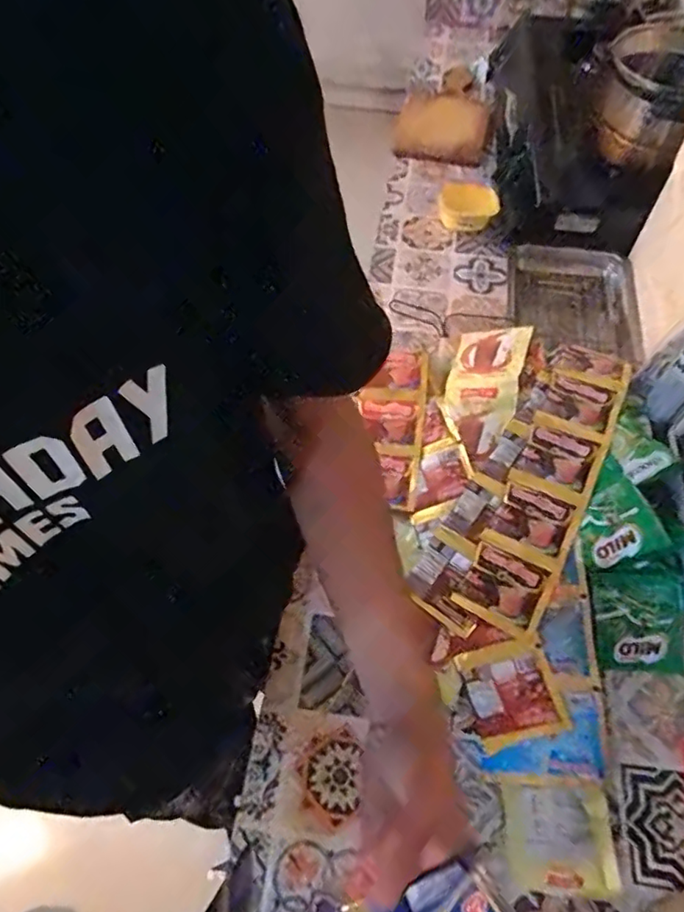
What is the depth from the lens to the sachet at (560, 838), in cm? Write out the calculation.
Edge pixels: (504, 842), (613, 842)
Physical span parallel to the image plane ≈ 9.5 cm
Apparent span = 613 - 504 = 109 px
Focal length ≈ 580 px
Depth = focal length × physical span / apparent span = 580 × 9.5 / 109 = 50.6 cm
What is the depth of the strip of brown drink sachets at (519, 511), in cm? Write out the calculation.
Edge pixels: (596, 353), (454, 637)
Physical span parallel to the image plane ≈ 35.9 cm
Apparent span = √((596 - 454)² + (637 - 353)²) = 318 px
Depth = focal length × physical span / apparent span = 580 × 35.9 / 318 = 65.5 cm
